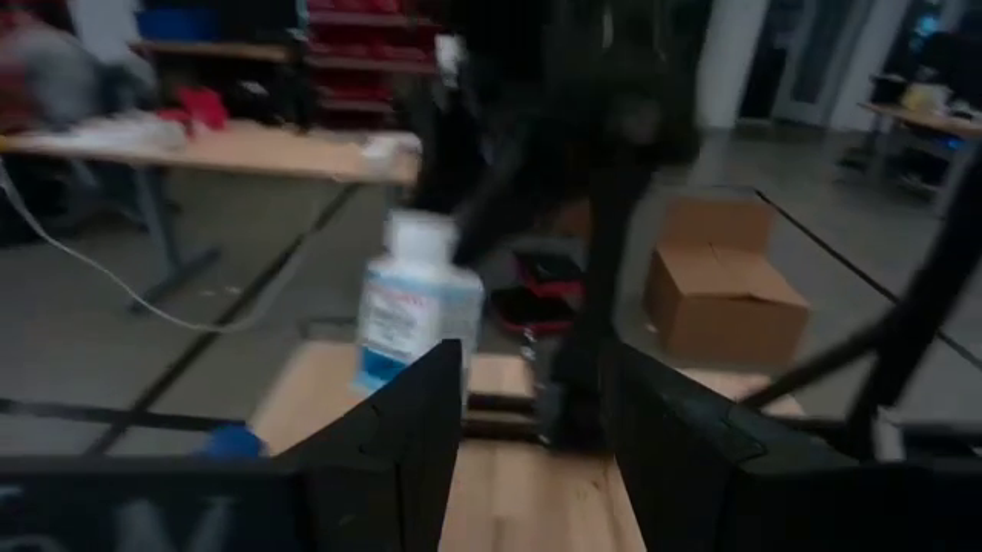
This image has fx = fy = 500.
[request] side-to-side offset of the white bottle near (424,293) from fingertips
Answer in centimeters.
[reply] left by 4.0 cm
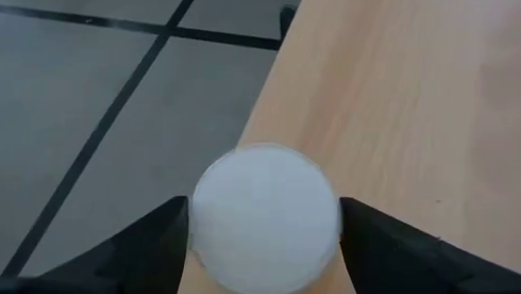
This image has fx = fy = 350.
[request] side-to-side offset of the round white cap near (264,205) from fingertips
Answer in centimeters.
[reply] left by 0.3 cm
